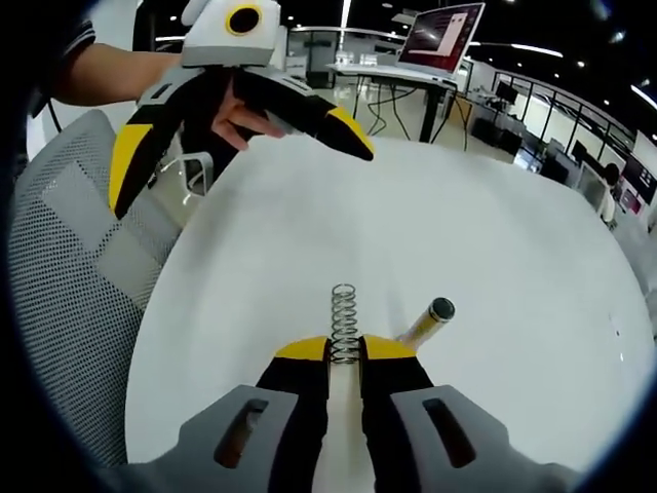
What's the depth of the spring at (345, 307) in this frame? No need to be exact.

14 cm

What's the camera depth reading for the worktop at (493, 236)? No need to be exact.

20 cm

Distance between the spring at (345, 307) and the upright metal pin at (430, 319) please
No need to be exact.

7 cm

Work out how far the surface at (323, 200) is from the camera's viewpoint. No need to be exact.

22 cm

In this image, is the upright metal pin at (430, 319) over 5.5 cm away from the camera? Return a boolean.

True

